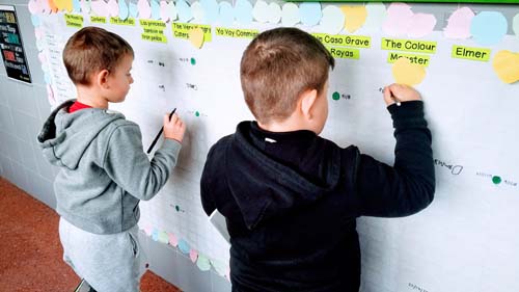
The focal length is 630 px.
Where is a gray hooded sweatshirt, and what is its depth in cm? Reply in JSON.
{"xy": [102, 167], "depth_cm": 199.6}
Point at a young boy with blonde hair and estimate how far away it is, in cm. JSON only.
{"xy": [103, 164], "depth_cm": 196.0}
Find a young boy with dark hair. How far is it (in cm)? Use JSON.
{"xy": [306, 174], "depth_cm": 155.0}
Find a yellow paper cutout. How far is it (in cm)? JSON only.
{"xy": [408, 72], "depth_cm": 163.8}
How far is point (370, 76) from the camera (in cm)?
171.1
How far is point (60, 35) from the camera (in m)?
2.678
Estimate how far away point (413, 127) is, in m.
1.609
